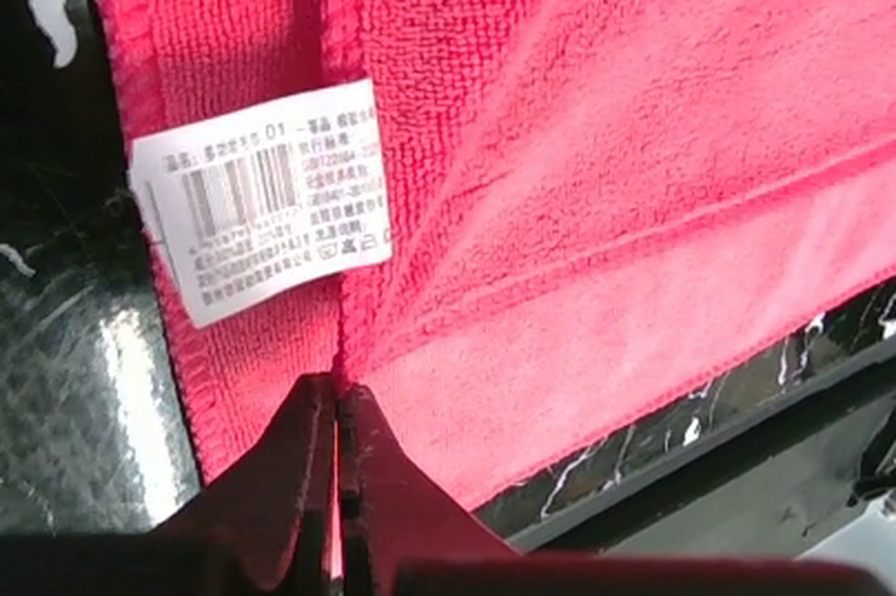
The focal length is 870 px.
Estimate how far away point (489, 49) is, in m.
0.14
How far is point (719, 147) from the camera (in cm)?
19.4
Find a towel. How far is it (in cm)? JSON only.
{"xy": [697, 23], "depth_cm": 16.7}
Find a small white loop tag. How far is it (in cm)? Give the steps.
Position in the image: (260, 196)
Edges: (152, 237), (383, 172)
Span in the image = √((383 − 152)² + (237 − 172)²) = 240 px
Real span ≈ 3.8 cm
Distance from the camera = focal length × real span / span in the image = 870 × 3.8 / 240 = 13.8 cm
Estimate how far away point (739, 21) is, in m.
0.17
